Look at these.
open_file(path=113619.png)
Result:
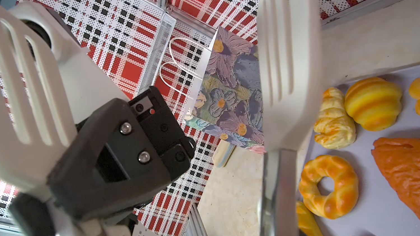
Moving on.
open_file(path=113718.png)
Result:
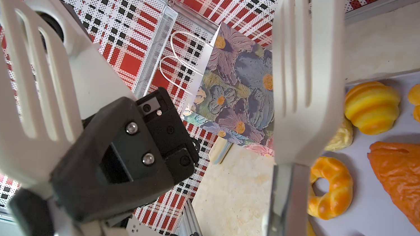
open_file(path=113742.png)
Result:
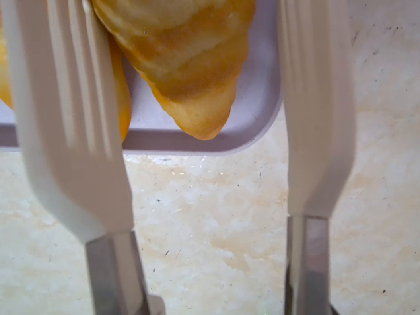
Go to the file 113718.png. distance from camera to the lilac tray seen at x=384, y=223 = 0.258 m.
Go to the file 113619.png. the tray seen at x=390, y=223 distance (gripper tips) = 0.323 m.
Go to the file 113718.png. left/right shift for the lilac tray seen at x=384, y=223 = 0.268 m right.
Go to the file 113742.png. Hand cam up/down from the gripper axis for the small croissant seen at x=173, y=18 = Up.
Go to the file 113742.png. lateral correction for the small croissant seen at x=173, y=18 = Left.
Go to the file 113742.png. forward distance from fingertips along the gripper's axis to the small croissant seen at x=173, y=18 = 0.038 m.
